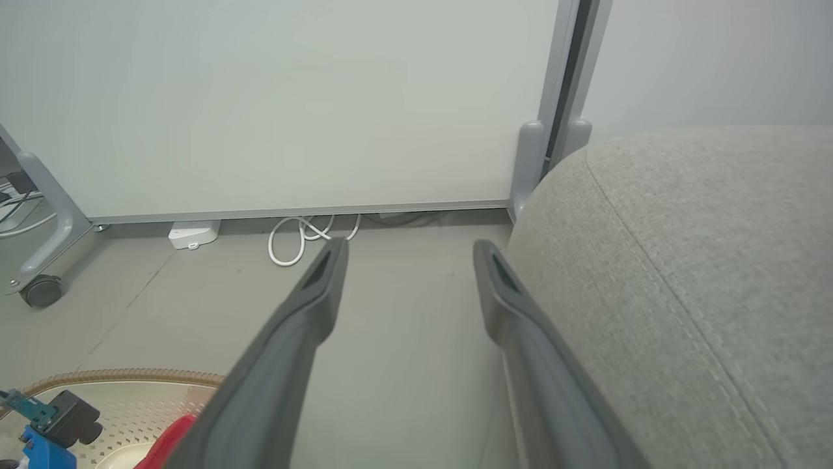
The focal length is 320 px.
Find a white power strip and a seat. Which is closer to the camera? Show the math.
White power strip: at (192, 235), depth ≈ 68.0 cm
Seat: at (703, 260), depth ≈ 14.6 cm
Comparison: 14.6 < 68.0
Closer: seat
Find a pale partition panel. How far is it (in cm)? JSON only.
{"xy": [293, 98], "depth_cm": 50.2}
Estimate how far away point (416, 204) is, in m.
0.638
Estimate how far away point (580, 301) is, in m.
0.188
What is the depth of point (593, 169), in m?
0.237
